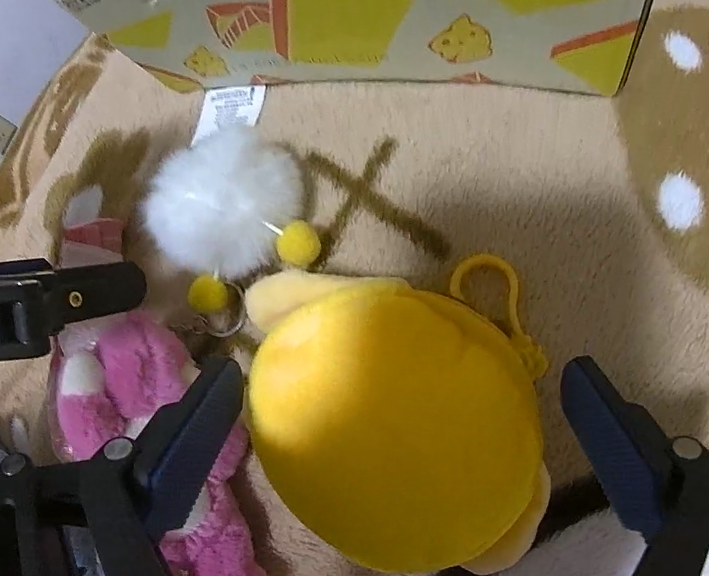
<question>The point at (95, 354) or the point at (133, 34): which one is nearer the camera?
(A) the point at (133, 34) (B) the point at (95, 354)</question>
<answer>B</answer>
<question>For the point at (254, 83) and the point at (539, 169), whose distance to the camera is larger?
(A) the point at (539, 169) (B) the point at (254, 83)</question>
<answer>B</answer>
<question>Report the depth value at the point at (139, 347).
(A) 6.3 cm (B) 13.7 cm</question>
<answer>B</answer>
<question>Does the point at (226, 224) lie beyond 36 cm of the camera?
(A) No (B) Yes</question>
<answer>A</answer>
